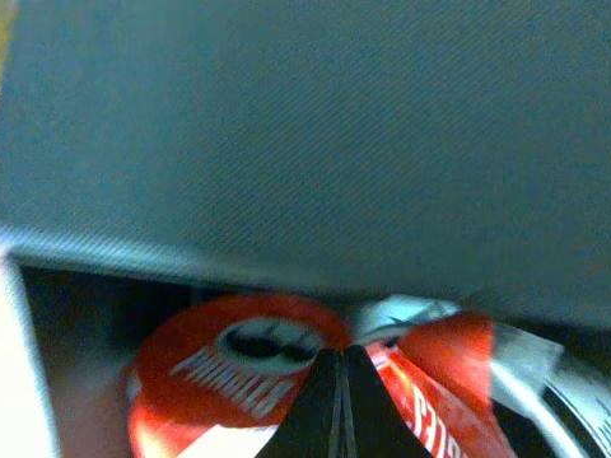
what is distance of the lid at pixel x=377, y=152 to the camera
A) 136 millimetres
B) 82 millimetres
B) 82 millimetres

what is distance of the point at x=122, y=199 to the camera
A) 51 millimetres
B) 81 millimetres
B) 81 millimetres

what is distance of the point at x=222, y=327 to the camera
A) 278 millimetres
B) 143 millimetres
B) 143 millimetres

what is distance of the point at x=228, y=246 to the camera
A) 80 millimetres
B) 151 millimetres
A) 80 millimetres

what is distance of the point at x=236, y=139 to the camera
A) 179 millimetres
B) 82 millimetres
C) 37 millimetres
B) 82 millimetres

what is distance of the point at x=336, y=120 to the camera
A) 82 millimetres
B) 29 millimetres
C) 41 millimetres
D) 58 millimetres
A) 82 millimetres

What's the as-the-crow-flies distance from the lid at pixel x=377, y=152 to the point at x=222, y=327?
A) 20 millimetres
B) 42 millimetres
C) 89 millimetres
C) 89 millimetres

